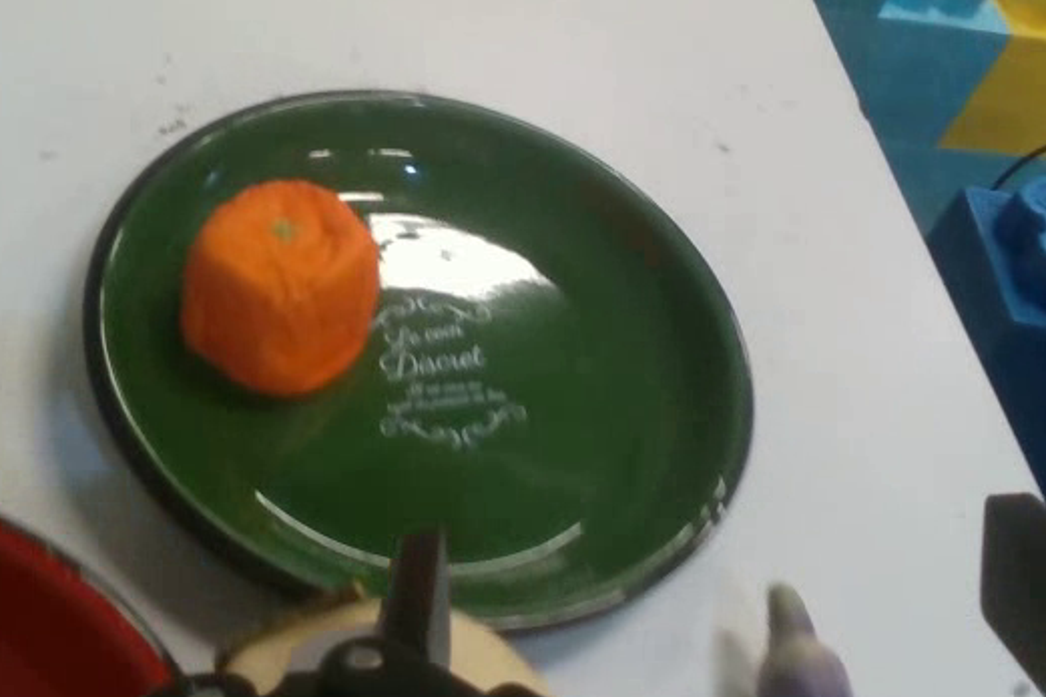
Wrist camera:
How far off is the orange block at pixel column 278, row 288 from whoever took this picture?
around 37.8 cm

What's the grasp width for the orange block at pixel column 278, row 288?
around 6.3 cm

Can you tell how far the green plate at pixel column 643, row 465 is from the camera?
around 42.8 cm

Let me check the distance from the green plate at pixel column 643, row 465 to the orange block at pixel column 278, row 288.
around 14.4 cm

